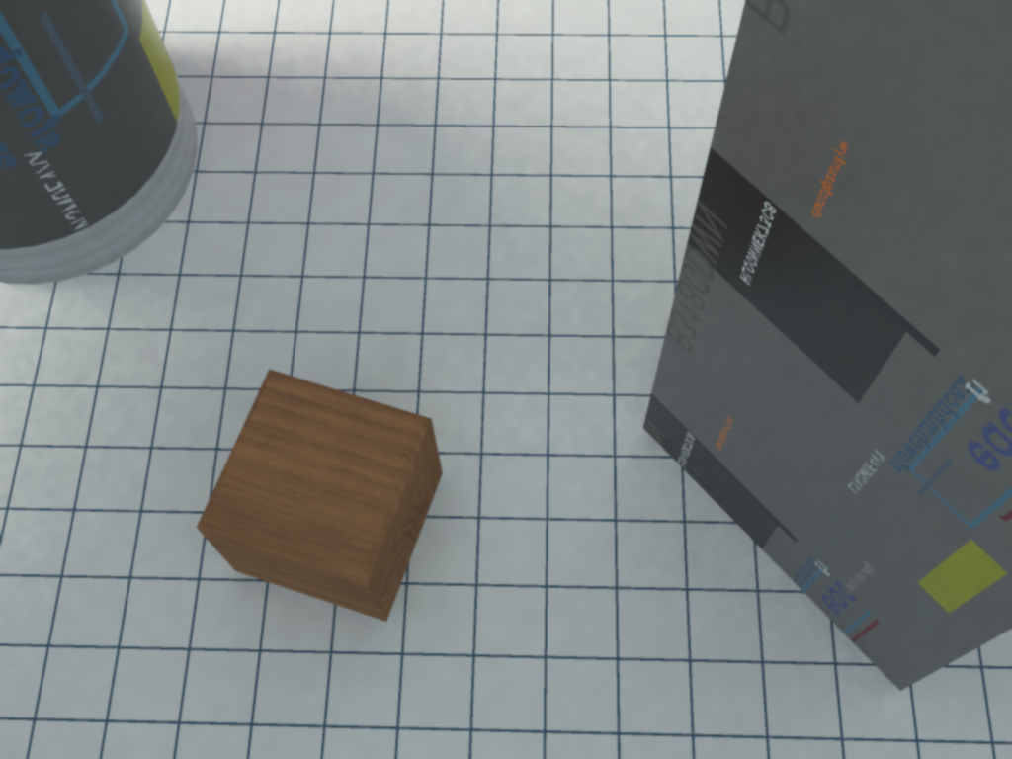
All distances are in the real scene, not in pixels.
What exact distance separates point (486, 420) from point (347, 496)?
47 millimetres

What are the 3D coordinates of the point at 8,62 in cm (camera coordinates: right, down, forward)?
(-8.5, -5.4, 19.6)

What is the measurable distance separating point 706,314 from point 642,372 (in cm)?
6.3

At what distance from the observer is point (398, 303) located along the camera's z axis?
24.8 centimetres

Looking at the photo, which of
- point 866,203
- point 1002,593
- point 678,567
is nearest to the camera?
point 866,203

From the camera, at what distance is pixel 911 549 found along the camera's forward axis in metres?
0.173

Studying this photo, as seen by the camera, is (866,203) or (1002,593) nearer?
(866,203)

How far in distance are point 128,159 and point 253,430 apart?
0.071 meters

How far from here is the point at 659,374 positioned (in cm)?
20.9

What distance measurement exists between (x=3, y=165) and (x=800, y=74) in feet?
0.510

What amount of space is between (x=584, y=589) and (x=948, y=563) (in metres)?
0.075

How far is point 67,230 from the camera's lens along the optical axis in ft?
0.781

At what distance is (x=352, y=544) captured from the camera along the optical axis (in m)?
0.194

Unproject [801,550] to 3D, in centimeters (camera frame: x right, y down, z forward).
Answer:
(5.3, 3.1, 20.8)

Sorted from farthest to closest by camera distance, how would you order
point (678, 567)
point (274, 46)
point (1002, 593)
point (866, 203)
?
1. point (274, 46)
2. point (678, 567)
3. point (1002, 593)
4. point (866, 203)

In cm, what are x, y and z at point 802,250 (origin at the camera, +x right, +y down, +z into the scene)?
(3.7, -1.6, 14.5)

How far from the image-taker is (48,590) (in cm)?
22.4

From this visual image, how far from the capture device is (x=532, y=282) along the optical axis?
250mm

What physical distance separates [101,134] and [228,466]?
7.4 centimetres

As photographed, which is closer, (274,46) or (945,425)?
(945,425)

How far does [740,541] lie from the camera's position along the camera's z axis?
225 millimetres

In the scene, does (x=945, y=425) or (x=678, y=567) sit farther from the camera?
(x=678, y=567)

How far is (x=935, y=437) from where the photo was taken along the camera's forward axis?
14.7 cm
